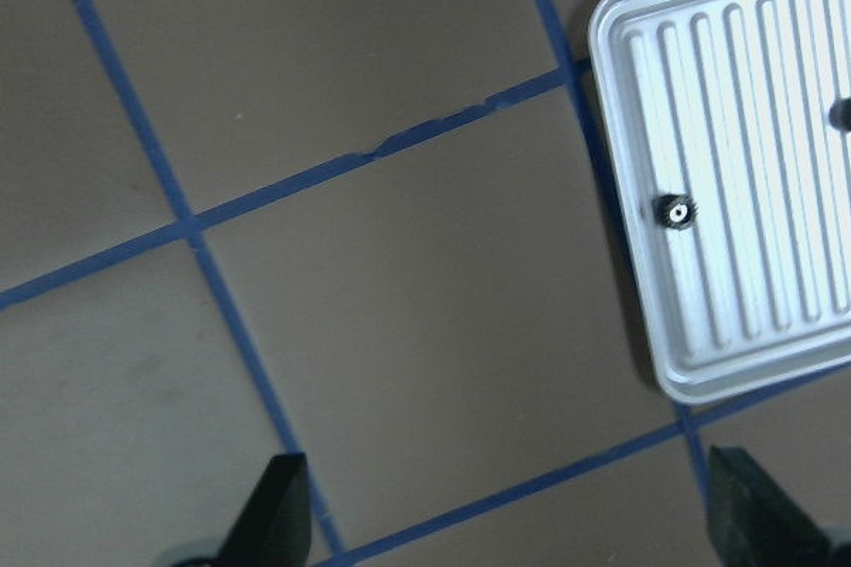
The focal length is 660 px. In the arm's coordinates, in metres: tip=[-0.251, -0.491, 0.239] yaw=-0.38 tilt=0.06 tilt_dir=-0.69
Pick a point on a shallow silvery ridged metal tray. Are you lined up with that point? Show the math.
Shallow silvery ridged metal tray: pixel (730, 58)
Going straight down, the gripper lands at: (453, 274)
Gap right in the picture ≈ 0.166 m
Gap up in the picture ≈ 0.128 m
Picture right, in the arm's axes = (cos(yaw), sin(yaw)) = (cos(-0.38), sin(-0.38)) = (0.929, -0.371)
Picture up, in the arm's axes = (-sin(yaw), cos(yaw)) = (0.371, 0.929)
Move = gap right · picture right + gap up · picture up = 0.166 · (0.929, -0.371) + 0.128 · (0.371, 0.929) = (0.202, 0.057) m
Goal = tip + move = (-0.251, -0.491) + (0.202, 0.057) = (-0.049, -0.434) m
Distance to move = √(0.202² + 0.057²) = 0.210 m
Lined up (within 0.02 m)? 0.210 ≥ 0.02, so no
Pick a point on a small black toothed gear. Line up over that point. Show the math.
Small black toothed gear: pixel (676, 209)
Going straight down, the gripper lands at: (453, 274)
Gap right in the picture ≈ 0.134 m
Gap up in the picture ≈ 0.039 m
Picture right, in the arm's axes = (cos(yaw), sin(yaw)) = (cos(-0.38), sin(-0.38)) = (0.929, -0.371)
Picture up, in the arm's axes = (-sin(yaw), cos(yaw)) = (0.371, 0.929)
Move = gap right · picture right + gap up · picture up = 0.134 · (0.929, -0.371) + 0.039 · (0.371, 0.929) = (0.139, -0.013) m
Goal = tip + move = (-0.251, -0.491) + (0.139, -0.013) = (-0.112, -0.504) m
Distance to move = √(0.139² + (-0.013)²) = 0.140 m
Lined up already (within 0.02 m)? 0.140 ≥ 0.02, so no
